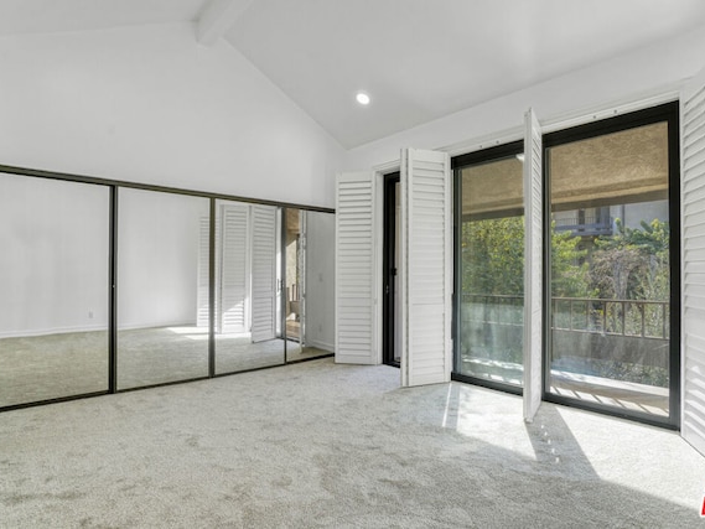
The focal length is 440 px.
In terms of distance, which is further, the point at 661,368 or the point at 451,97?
the point at 451,97

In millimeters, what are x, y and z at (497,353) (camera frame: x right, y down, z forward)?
(1299, 799, 3927)

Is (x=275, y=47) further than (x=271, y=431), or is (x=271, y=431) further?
(x=275, y=47)

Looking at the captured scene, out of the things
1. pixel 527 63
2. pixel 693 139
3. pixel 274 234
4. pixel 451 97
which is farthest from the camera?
pixel 274 234

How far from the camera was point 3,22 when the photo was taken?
3.22 m

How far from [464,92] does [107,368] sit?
12.8ft

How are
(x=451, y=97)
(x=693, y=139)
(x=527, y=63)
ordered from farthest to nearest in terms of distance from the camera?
1. (x=451, y=97)
2. (x=527, y=63)
3. (x=693, y=139)

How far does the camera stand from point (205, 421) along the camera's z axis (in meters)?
3.11

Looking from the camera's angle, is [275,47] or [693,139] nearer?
[693,139]

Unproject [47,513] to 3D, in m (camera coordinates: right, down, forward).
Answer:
(-1.34, 1.09, 1.97)

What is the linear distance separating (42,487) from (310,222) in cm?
347

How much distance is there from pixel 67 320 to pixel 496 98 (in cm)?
403

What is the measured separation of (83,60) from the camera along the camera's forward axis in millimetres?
3713

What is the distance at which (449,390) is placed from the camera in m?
3.85

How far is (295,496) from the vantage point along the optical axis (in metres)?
2.10

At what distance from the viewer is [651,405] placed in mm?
3011

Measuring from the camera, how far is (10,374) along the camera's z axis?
3.41 m

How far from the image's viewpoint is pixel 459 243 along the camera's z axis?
4.23m

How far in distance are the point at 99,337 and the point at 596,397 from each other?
3.99 m

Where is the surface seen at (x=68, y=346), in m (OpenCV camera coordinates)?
(-2.30, 0.66, 3.65)

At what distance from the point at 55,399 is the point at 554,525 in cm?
363

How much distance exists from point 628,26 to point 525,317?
1987 mm

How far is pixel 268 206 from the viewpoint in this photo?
15.6 ft
